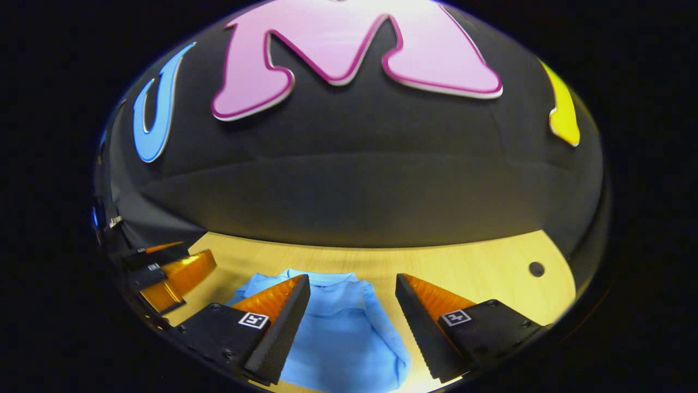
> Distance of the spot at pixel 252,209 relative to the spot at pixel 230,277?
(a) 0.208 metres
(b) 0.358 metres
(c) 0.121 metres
a
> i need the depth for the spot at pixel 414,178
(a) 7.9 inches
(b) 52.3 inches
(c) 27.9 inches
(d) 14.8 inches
a
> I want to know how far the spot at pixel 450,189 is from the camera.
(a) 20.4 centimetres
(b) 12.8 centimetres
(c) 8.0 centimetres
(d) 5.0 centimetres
a
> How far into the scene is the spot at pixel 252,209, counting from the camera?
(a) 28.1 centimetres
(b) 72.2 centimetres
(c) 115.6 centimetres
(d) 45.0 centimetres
a
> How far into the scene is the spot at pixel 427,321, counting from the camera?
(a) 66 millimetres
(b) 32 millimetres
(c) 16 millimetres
a
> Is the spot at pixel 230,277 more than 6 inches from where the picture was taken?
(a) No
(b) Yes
b
